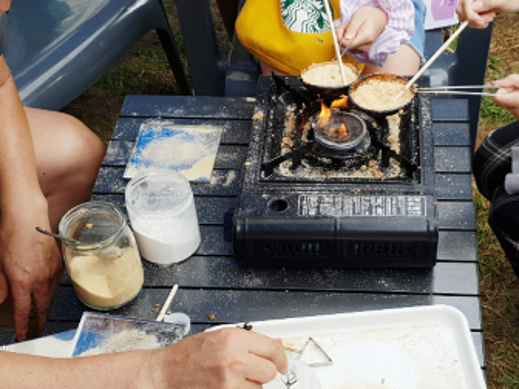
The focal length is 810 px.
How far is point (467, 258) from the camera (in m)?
1.16
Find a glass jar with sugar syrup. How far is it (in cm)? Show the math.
Pixel: (101, 255)
Edges: (84, 202), (118, 306)
Size in the image = √((118 - 84)² + (306 - 202)²) = 109 px
Real size ≈ 14.8 cm
Distance from the camera = focal length · real size / size in the image = 810 · 14.8 / 109 = 110.0 cm
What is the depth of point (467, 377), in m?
0.99
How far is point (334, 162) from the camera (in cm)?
116.5
